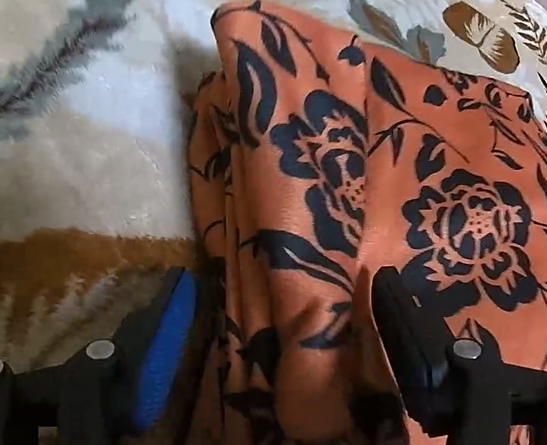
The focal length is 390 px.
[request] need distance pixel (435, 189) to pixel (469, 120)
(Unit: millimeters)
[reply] 63mm
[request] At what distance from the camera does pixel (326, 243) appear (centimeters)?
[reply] 11.3cm
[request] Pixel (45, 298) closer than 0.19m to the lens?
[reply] Yes
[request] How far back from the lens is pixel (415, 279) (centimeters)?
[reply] 12.8cm
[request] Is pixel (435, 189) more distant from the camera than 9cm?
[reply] Yes
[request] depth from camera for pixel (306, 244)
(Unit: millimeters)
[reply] 111mm
